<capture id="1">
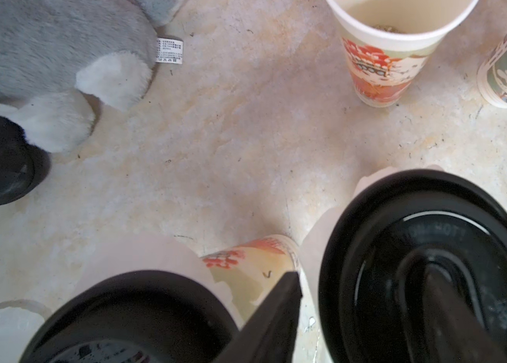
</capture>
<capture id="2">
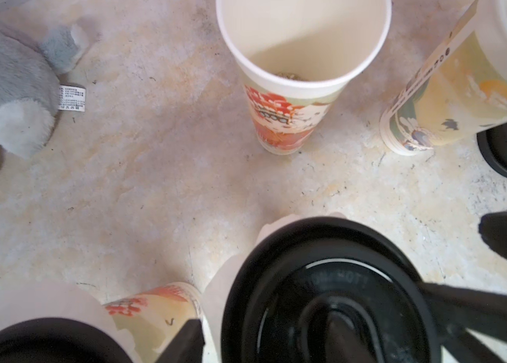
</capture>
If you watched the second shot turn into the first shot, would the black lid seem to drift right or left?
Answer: Right
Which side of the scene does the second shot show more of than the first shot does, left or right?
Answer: Right
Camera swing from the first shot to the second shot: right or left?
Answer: Right
